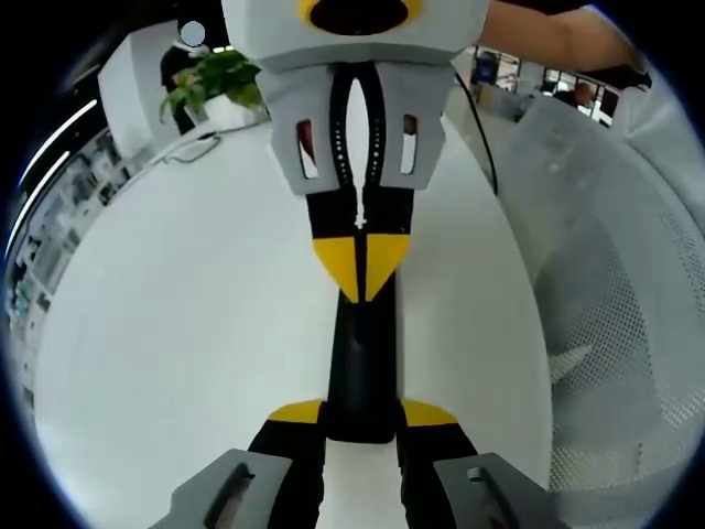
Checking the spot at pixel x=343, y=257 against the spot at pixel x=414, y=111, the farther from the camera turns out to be the spot at pixel x=343, y=257.
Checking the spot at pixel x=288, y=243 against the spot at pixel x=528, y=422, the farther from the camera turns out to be the spot at pixel x=288, y=243.
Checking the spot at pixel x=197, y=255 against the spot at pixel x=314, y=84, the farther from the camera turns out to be the spot at pixel x=197, y=255.
